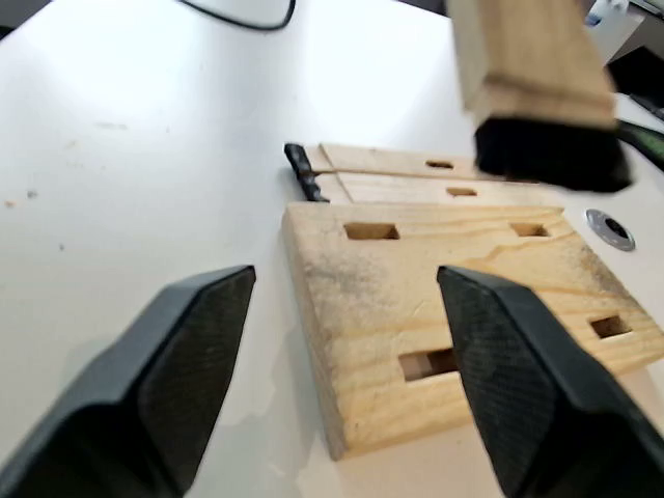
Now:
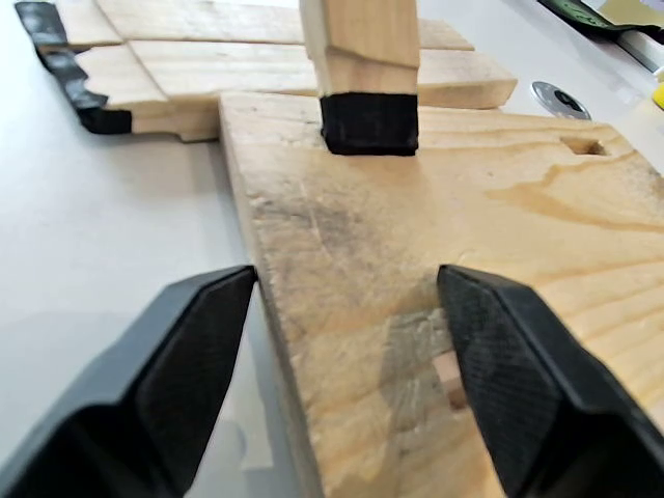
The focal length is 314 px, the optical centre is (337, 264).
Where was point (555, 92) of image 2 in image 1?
[606, 220]
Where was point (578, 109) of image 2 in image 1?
[624, 236]
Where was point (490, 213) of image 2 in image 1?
hidden
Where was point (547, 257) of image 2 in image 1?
hidden
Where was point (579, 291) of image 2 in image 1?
hidden
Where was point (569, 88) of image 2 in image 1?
[623, 217]
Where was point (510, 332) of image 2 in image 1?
on the gripper
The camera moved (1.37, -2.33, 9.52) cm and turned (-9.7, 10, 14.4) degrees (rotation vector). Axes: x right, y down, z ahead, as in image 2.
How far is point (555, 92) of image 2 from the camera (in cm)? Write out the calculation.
Same point in image 1: (606, 220)
Lens distortion: small
With the camera's turn undone = (606, 220) rotated by (9.7, -10, -14.4) degrees = (510, 117)
Parallax in x = 510 - 555 = -45 px
Pixels from centre = 510 - 337 = 173 px
Depth = (focal length × move right - pixels from centre × move ahead) / parallax = (314 × 1.37 - 173 × 9.52) / (-45) = (430.18 - 1646.96) / (-45) = -1216.78 / (-45) = 27.0 cm
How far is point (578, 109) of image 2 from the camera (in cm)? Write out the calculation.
Same point in image 1: (624, 236)
Lens distortion: small
With the camera's turn undone = (624, 236) rotated by (9.7, -10, -14.4) degrees = (527, 129)
Parallax in x = 527 - 578 = -51 px
Pixels from centre = 527 - 337 = 190 px
Depth = (focal length × move right - pixels from centre × move ahead) / parallax = (314 × 1.37 - 190 × 9.52) / (-51) = (430.18 - 1808.8) / (-51) = -1378.62 / (-51) = 27.0 cm
